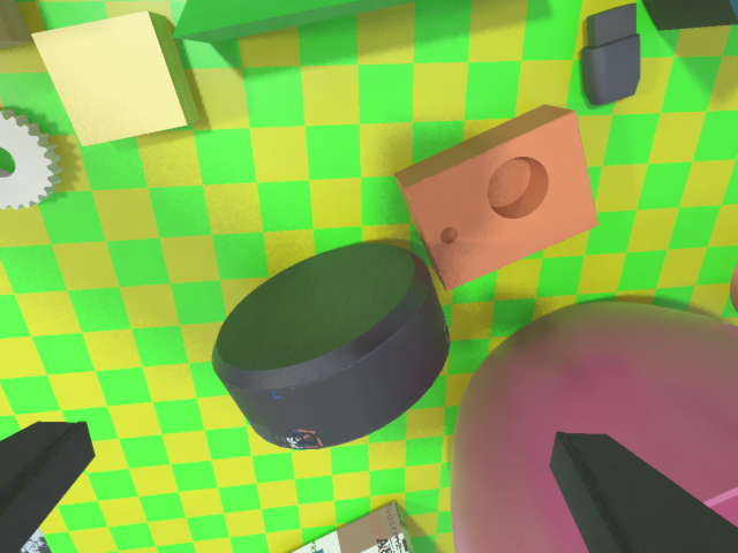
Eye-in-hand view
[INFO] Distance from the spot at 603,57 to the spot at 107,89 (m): 0.177 meters
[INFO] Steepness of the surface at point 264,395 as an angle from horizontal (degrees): 27 deg
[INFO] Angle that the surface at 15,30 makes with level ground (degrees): 90 deg
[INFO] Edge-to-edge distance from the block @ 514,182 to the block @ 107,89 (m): 0.080 meters
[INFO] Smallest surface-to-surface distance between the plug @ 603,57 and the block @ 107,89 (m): 0.150 meters
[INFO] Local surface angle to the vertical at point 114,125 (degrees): 90 deg
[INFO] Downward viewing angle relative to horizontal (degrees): 64 deg
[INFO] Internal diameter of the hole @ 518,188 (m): 0.025 meters
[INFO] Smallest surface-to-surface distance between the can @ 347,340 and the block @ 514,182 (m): 0.008 meters
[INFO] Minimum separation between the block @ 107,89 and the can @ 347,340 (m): 0.068 meters
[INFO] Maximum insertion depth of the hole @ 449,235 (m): 0.003 meters
